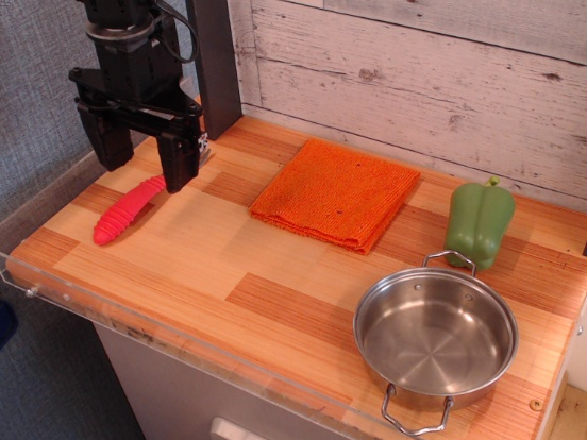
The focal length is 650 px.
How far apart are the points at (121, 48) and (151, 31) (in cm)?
2.0
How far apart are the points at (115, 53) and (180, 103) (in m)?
0.047
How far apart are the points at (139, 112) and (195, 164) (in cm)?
4.9
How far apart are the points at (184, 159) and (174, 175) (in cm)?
1.4
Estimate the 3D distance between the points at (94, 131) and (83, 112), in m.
0.014
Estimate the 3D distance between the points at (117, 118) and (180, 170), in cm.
5.7
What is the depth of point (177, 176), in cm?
43.1
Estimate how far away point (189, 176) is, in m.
0.454
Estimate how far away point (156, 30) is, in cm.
39.6
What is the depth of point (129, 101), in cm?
40.8
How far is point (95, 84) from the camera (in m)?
0.421
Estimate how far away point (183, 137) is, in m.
0.415
